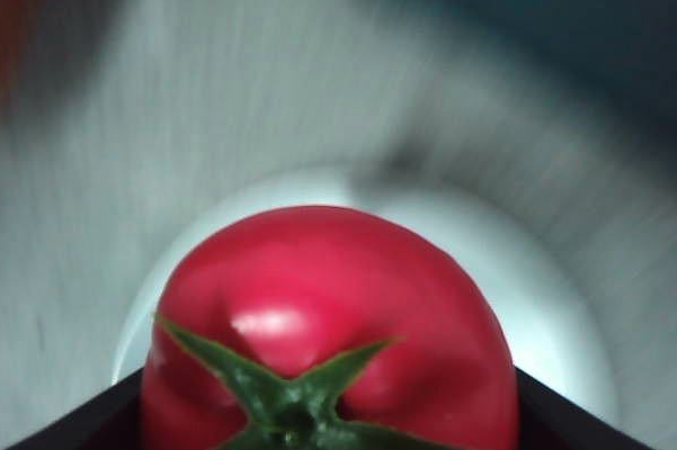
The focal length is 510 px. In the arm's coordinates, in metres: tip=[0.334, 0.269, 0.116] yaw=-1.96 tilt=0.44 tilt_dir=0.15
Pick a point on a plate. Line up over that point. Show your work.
Plate: pixel (566, 306)
Spot straight below the gripper: (329, 371)
Gap right in the image: about 0.069 m
Gap up in the image: about 0.010 m
Image right, in the arm's axes = (cos(yaw), sin(yaw)) = (cos(-1.96), sin(-1.96)) = (-0.379, -0.925)
Image up, in the arm's axes = (-sin(yaw), cos(yaw)) = (0.925, -0.379)
Move = gap right * image right + gap up * image up = 0.069 * (-0.379, -0.925) + 0.010 * (0.925, -0.379) = (-0.017, -0.068) m
New position = tip + move = (0.334, 0.269) + (-0.017, -0.068) = (0.317, 0.201) m
Distance to move = sqrt((-0.017)^2 + (-0.068)^2) = 0.070 m
Lined up to begin with (within 0.02 m)? 0.070 >= 0.02, so no
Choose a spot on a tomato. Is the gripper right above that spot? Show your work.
Tomato: pixel (328, 352)
Spot straight below the gripper: (329, 371)
Gap right in the image: about 0.010 m
Gap up in the image: about 0.014 m
Image right, in the arm's axes = (cos(yaw), sin(yaw)) = (cos(-1.96), sin(-1.96)) = (-0.379, -0.925)
Image up, in the arm's axes = (-sin(yaw), cos(yaw)) = (0.925, -0.379)
Move = gap right * image right + gap up * image up = 0.010 * (-0.379, -0.925) + 0.014 * (0.925, -0.379) = (0.009, -0.015) m
New position = tip + move = (0.334, 0.269) + (0.009, -0.015) = (0.343, 0.254) m
Distance to move = sqrt(0.009^2 + (-0.015)^2) = 0.017 m
Lined up (within 0.02 m)? 0.017 < 0.02, so yes
